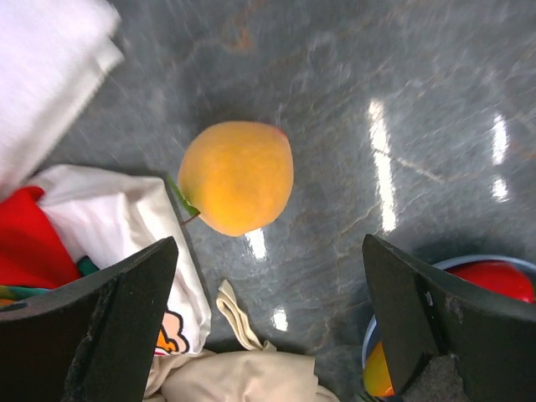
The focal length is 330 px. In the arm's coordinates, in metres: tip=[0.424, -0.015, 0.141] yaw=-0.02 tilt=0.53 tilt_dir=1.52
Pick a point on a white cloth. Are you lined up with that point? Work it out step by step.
White cloth: pixel (59, 54)
Spot straight below the gripper: (267, 171)
Gap right in the image ~ -0.121 m
Gap up in the image ~ 0.085 m
Image right, in the arm's axes = (cos(yaw), sin(yaw)) = (cos(-0.02), sin(-0.02)) = (1.000, -0.020)
Image up, in the arm's axes = (-sin(yaw), cos(yaw)) = (0.020, 1.000)
Move = gap right * image right + gap up * image up = -0.121 * (1.000, -0.020) + 0.085 * (0.020, 1.000) = (-0.119, 0.087) m
Target = tip + move = (0.424, -0.015) + (-0.119, 0.087) = (0.305, 0.072) m
Distance to move = sqrt((-0.119)**2 + 0.087**2) = 0.147 m
Lined up (within 0.02 m)? 0.147 >= 0.02, so no
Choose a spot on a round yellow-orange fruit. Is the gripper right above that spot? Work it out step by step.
Round yellow-orange fruit: pixel (237, 169)
Spot straight below the gripper: (267, 171)
Gap right in the image ~ -0.016 m
Gap up in the image ~ 0.024 m
Image right, in the arm's axes = (cos(yaw), sin(yaw)) = (cos(-0.02), sin(-0.02)) = (1.000, -0.020)
Image up, in the arm's axes = (-sin(yaw), cos(yaw)) = (0.020, 1.000)
Move = gap right * image right + gap up * image up = -0.016 * (1.000, -0.020) + 0.024 * (0.020, 1.000) = (-0.016, 0.024) m
Target = tip + move = (0.424, -0.015) + (-0.016, 0.024) = (0.408, 0.009) m
Distance to move = sqrt((-0.016)**2 + 0.024**2) = 0.029 m
Lined up (within 0.02 m)? 0.029 >= 0.02, so no
